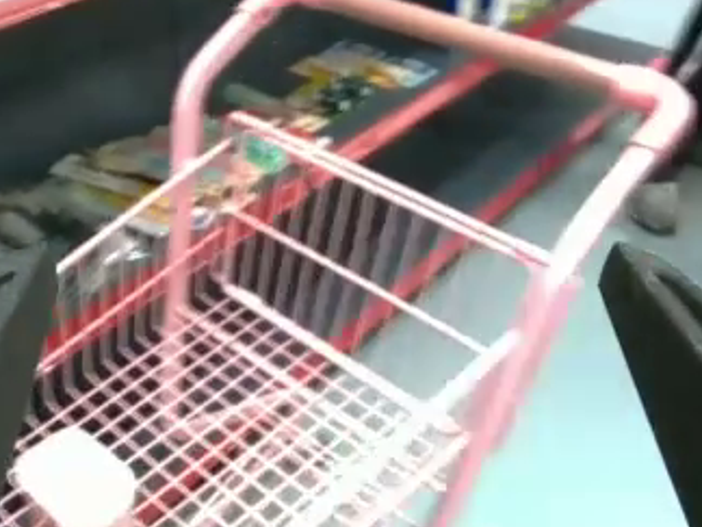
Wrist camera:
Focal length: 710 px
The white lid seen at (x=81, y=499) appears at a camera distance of 51.9 cm.
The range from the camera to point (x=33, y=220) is 96.1 cm.
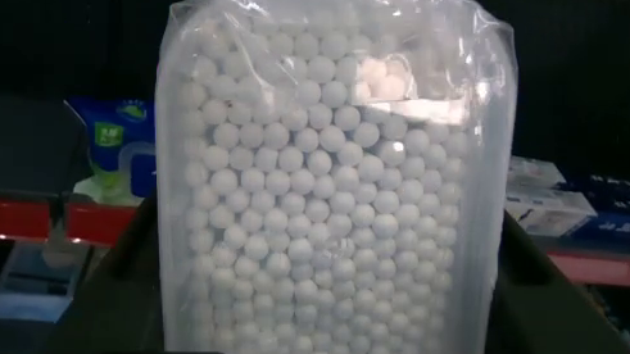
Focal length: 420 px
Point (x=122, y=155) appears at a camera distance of 32.4 cm.
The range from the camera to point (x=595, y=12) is 69.0 cm.
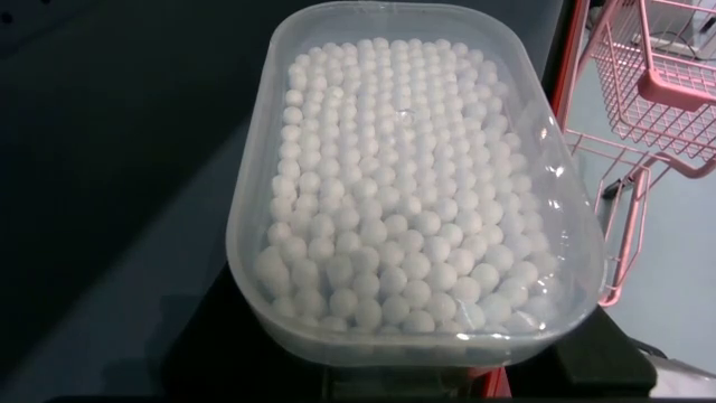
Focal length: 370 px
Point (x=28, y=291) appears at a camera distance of 14.5 cm.
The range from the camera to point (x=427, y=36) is 12.4 cm.
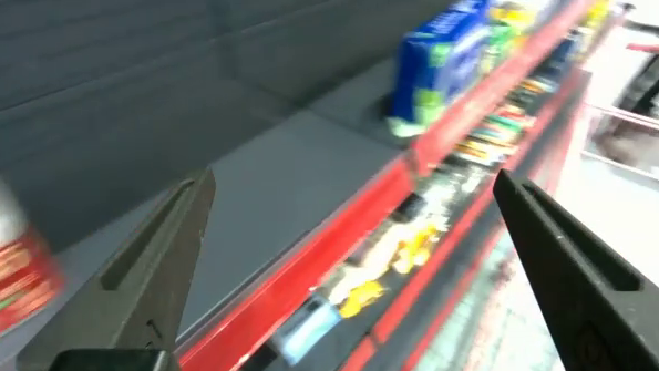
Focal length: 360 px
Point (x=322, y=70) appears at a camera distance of 56.8 cm.
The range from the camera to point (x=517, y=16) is 59.6 cm.
